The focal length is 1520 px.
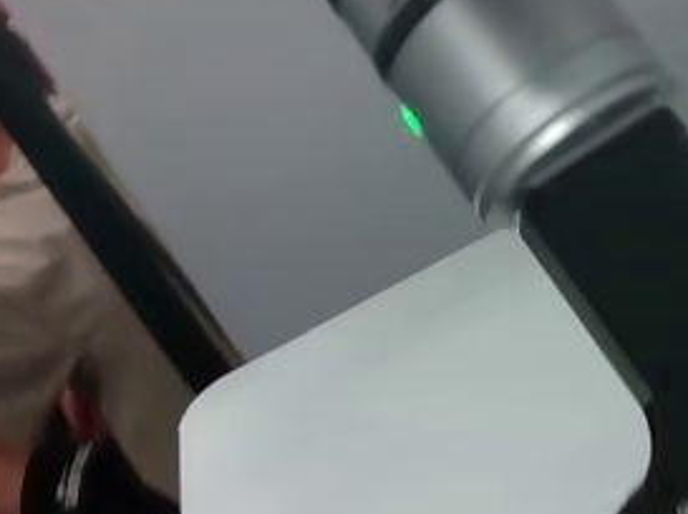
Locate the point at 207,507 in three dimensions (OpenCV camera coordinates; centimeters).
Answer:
(-6.0, 11.1, 68.2)

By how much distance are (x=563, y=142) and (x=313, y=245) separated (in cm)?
55.8

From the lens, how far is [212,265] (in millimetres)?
895

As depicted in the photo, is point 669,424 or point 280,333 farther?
point 280,333

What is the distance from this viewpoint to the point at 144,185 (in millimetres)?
869

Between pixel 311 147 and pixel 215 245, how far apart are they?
0.274ft

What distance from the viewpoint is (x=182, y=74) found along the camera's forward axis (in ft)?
2.737

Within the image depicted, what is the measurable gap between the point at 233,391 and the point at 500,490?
0.677 feet

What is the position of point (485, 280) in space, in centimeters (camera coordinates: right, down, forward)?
(6.6, 1.1, 72.0)

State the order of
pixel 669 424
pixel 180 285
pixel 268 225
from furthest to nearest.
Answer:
1. pixel 180 285
2. pixel 268 225
3. pixel 669 424

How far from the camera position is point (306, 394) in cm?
71.9

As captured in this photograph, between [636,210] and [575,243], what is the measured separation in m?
0.015

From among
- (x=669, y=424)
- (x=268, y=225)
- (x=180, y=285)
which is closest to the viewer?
(x=669, y=424)

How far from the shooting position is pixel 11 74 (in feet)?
3.477

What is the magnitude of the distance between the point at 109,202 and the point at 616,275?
798 millimetres

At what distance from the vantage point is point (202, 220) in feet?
2.887

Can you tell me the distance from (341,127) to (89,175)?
0.302m

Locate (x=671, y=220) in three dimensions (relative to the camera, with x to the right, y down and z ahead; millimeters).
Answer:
(73, -8, 335)

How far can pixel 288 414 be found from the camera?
28.04 inches

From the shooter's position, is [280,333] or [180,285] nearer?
[280,333]

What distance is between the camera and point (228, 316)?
0.911 m

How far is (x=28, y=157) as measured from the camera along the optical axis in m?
1.095

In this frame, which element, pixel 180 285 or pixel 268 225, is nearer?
pixel 268 225
